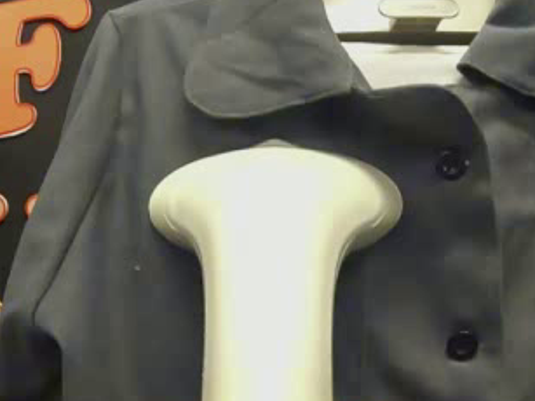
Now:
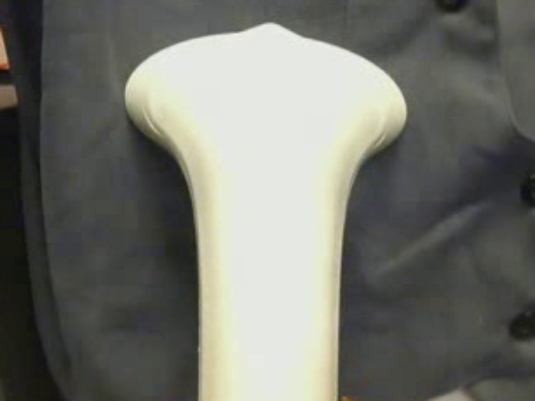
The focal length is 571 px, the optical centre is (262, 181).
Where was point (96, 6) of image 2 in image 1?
out of view
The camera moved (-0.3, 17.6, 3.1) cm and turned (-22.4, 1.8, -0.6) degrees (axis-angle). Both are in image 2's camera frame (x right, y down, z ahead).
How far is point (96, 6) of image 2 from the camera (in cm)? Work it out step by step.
Same point in image 1: out of view, so can't triangulate
Depth by eye ~ 23.1 cm
